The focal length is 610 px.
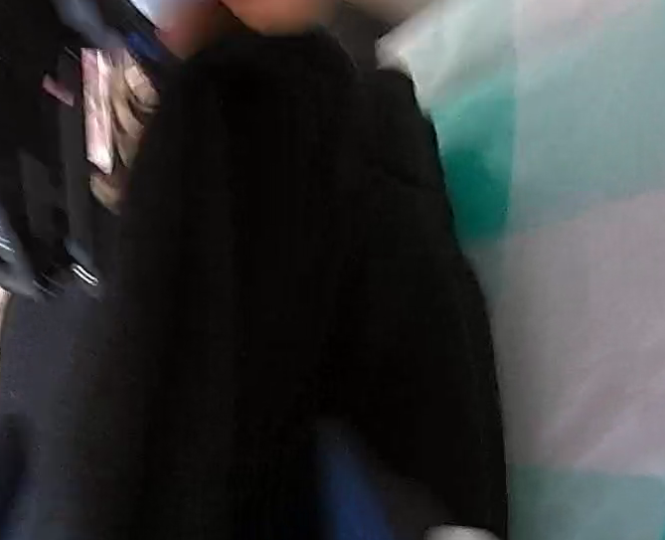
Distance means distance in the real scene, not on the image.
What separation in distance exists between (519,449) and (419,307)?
0.04 metres

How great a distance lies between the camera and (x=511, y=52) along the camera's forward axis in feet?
0.53

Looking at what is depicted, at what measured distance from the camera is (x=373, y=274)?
0.13 m

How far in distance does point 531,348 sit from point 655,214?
0.123 feet

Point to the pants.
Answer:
(256, 335)

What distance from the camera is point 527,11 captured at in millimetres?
160

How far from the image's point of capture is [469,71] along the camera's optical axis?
17.7 cm

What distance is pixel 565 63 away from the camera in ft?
0.47

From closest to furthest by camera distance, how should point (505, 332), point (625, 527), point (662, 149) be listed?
1. point (625, 527)
2. point (662, 149)
3. point (505, 332)

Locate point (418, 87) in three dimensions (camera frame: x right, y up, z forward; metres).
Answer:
(0.031, 0.060, 0.198)

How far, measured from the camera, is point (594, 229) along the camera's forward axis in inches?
4.69

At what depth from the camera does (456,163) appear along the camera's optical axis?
0.17 meters

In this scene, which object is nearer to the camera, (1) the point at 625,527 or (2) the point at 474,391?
(1) the point at 625,527

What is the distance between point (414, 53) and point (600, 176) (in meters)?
0.11

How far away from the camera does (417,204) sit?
0.14 meters

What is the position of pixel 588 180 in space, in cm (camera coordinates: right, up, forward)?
(5.7, 1.9, 12.4)

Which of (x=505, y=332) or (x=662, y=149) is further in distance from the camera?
(x=505, y=332)

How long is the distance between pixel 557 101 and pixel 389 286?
6.3cm
